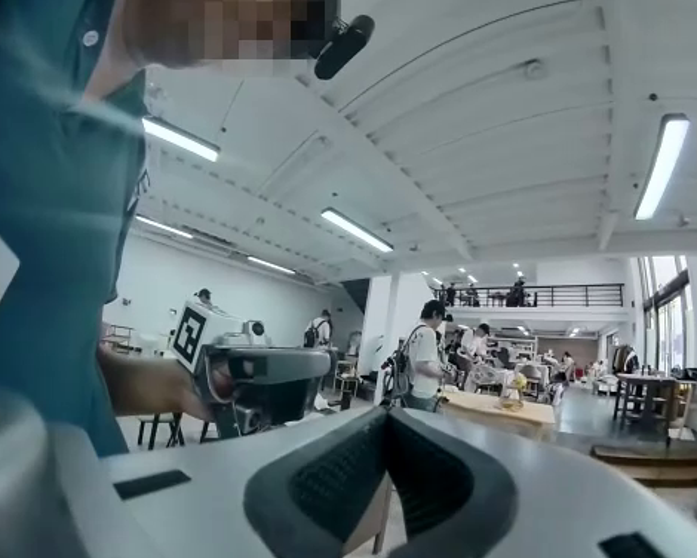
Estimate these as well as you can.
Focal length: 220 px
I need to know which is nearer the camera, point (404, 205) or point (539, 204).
Point (539, 204).
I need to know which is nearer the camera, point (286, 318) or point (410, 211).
Point (410, 211).
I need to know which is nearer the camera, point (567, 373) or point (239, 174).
Point (239, 174).
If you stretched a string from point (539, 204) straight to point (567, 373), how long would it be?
~4.44 metres.
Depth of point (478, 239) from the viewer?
~2.92 metres.
